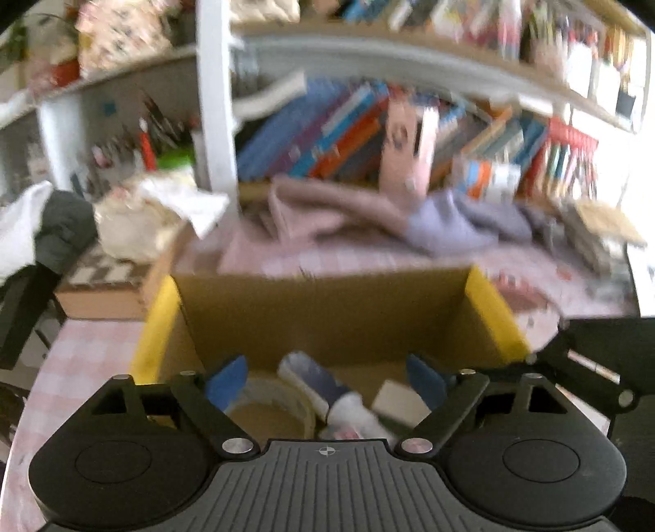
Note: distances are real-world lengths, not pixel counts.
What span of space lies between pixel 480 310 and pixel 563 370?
104mm

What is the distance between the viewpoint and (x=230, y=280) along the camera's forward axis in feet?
0.68

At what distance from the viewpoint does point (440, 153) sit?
1.709ft

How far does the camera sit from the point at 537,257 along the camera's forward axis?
46.1 centimetres

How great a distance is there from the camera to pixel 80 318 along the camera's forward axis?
0.30 m

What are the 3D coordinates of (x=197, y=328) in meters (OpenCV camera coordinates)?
(-0.105, 0.037, 0.227)

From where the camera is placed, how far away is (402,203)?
41.7 centimetres

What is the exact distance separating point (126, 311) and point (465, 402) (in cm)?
35.6

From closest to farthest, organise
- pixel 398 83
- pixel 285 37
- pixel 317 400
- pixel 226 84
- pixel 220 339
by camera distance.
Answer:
1. pixel 317 400
2. pixel 220 339
3. pixel 226 84
4. pixel 285 37
5. pixel 398 83

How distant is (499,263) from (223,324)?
1.369ft

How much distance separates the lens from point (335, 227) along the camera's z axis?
1.374ft

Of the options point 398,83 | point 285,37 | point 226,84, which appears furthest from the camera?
point 398,83

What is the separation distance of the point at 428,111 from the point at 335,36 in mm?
195

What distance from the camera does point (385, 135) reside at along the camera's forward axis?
1.471 ft

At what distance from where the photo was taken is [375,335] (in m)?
0.26

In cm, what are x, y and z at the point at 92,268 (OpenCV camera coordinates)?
(-30.5, -1.8, 30.8)

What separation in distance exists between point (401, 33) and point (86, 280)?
0.56 meters

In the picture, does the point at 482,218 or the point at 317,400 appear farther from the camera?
the point at 482,218

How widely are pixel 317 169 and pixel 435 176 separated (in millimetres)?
222

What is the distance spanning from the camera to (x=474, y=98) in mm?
548

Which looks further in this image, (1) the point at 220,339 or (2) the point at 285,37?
(2) the point at 285,37

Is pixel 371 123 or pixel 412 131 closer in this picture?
pixel 412 131

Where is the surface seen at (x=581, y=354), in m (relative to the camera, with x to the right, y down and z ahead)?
(0.122, 0.035, 0.107)
